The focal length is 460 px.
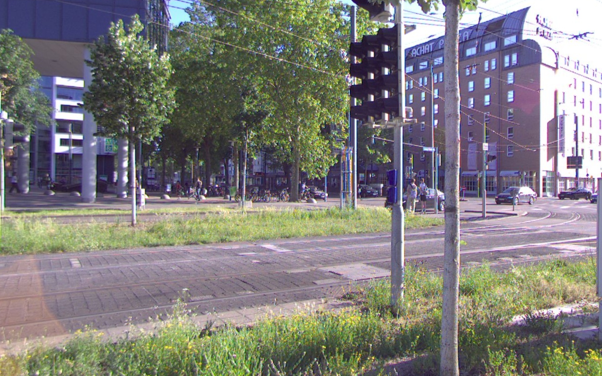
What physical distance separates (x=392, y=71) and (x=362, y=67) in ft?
1.68

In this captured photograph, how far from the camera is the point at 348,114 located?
6.07 metres

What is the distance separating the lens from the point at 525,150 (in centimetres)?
6740

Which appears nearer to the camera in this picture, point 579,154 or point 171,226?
point 171,226

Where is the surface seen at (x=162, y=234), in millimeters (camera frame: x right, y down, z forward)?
(-3610, 1171, 12540)

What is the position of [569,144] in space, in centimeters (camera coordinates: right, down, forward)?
(4459, -694, 7296)

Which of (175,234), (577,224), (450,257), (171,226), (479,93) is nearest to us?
(577,224)

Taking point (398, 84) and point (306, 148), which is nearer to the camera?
point (398, 84)

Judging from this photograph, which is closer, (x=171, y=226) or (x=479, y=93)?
(x=171, y=226)

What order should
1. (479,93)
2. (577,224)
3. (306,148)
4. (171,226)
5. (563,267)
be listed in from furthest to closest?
(479,93)
(306,148)
(171,226)
(563,267)
(577,224)

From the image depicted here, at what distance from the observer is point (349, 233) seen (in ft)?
45.7

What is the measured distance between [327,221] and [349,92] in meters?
11.4

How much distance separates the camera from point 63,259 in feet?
31.7

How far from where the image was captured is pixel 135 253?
10.2 meters

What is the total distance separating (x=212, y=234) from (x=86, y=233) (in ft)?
10.4

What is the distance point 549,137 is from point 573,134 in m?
4.14

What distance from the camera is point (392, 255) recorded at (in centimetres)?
1011

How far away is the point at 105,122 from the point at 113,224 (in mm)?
3085

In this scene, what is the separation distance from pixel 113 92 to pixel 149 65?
1.47 m

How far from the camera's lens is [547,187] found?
68.5 meters

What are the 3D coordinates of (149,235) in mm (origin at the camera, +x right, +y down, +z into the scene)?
(-3988, 1188, 12650)

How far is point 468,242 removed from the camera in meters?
12.1

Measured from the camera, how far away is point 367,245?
11406 mm
